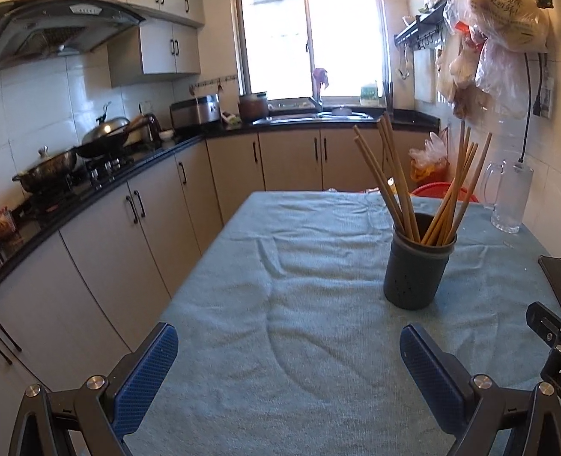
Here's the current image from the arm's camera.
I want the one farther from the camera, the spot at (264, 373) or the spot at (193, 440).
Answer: Of the spot at (264, 373) and the spot at (193, 440), the one farther from the camera is the spot at (264, 373).
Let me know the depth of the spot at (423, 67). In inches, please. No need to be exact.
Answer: The camera is separated from the spot at (423, 67) by 49in.
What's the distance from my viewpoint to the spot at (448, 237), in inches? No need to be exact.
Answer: From the lens, the spot at (448, 237) is about 10in away.
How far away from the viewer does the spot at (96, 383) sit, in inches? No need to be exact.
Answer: The spot at (96, 383) appears at a camera distance of 2in.
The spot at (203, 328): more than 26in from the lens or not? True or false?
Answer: False
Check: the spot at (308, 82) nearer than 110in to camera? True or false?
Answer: True
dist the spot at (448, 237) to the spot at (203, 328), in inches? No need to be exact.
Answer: The distance separating the spot at (448, 237) and the spot at (203, 328) is roughly 13in.
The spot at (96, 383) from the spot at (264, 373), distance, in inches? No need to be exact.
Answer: distance from the spot at (96, 383) to the spot at (264, 373) is roughly 8in
